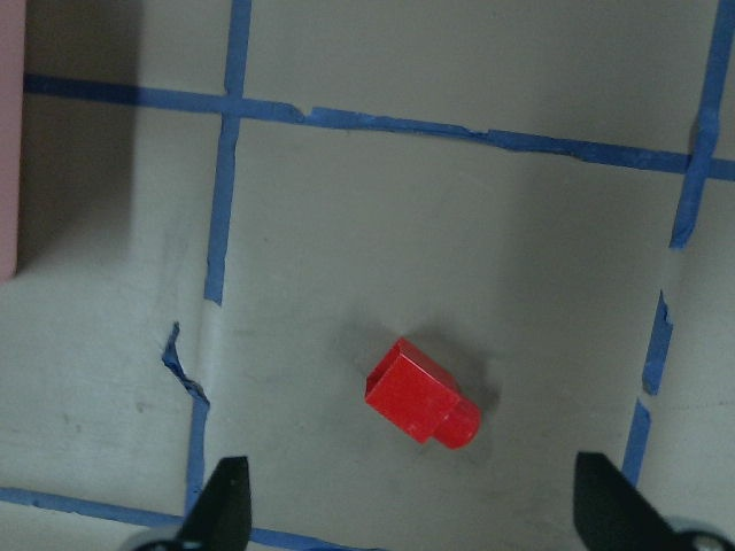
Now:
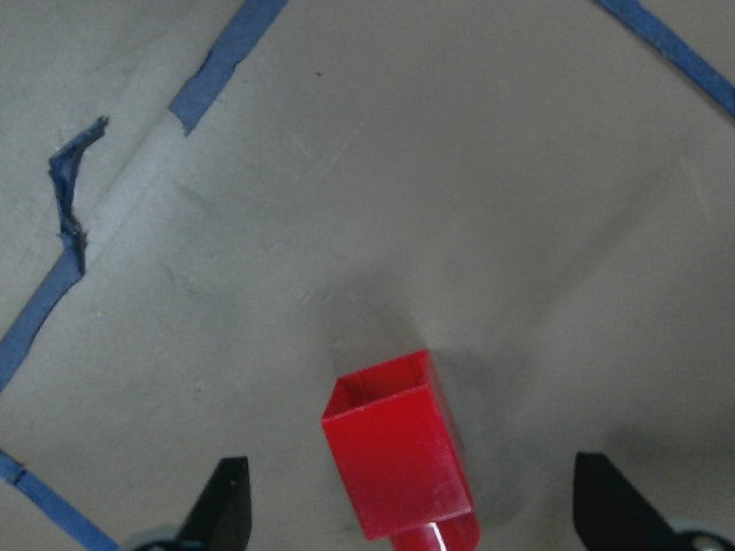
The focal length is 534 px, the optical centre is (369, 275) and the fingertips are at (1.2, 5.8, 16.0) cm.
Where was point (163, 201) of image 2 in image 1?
[228, 344]
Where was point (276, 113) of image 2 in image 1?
[256, 269]
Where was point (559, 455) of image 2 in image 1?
[501, 346]
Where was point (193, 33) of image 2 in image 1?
[194, 258]
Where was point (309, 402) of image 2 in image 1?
[358, 398]
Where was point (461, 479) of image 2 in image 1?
[445, 387]
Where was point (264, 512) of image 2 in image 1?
[375, 469]
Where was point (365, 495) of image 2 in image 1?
[406, 422]
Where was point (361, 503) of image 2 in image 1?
[406, 428]
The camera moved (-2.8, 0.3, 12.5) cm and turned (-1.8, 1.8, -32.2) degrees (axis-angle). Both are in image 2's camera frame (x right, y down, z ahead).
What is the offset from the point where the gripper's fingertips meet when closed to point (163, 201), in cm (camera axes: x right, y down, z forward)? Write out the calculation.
Same point in image 1: (228, 344)
Lens distortion: small
Corrected for the turn = (228, 344) rotated by (1.8, -1.8, 32.2) degrees = (200, 238)
Shift in x = 200 − 163 = 37 px
Pixels from centre = 200 − 369 = -169 px
Depth = (focal length × move right − pixels from centre × move ahead) ÷ shift = (534 × (-2.8) − (-169) × 12.5) ÷ 37 = (-1495.2 − (-2112.5)) ÷ 37 = 617.3 ÷ 37 = 16.7 cm
Right of the camera = (x − centre x) × depth ÷ focal length = (163 − 369) × 16.7 ÷ 534 = -6.4 cm
Down from the camera = (y − centre y) × depth ÷ focal length = (201 − 275) × 16.7 ÷ 534 = -2.3 cm
From the fingertips = (right, down, depth) − fingertips = (-6.4, -2.3, 16.7) − (1.2, 5.8, 16.0) = (-7.6, -8.1, 0.7) cm
Between the fingers? no
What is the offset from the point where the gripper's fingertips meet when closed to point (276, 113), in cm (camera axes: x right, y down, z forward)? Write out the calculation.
Same point in image 1: (256, 269)
Lens distortion: small
Corrected for the turn = (256, 269) rotated by (1.8, -1.8, 32.2) degrees = (264, 188)
Shift in y = 188 − 113 = 75 px
Pixels from centre = 188 − 275 = -87 px
Depth = (focal length × move down − pixels from centre × move ahead) ÷ shift = (534 × 0.3 − (-87) × 12.5) ÷ 75 = (160.2 − (-1087.5)) ÷ 75 = 1247.7 ÷ 75 = 16.6 cm
Right of the camera = (x − centre x) × depth ÷ focal length = (276 − 369) × 16.6 ÷ 534 = -2.9 cm
Down from the camera = (y − centre y) × depth ÷ focal length = (113 − 275) × 16.6 ÷ 534 = -5.0 cm
From the fingertips = (right, down, depth) − fingertips = (-2.9, -5.0, 16.6) − (1.2, 5.8, 16.0) = (-4.1, -10.8, 0.6) cm
Between the fingers? no
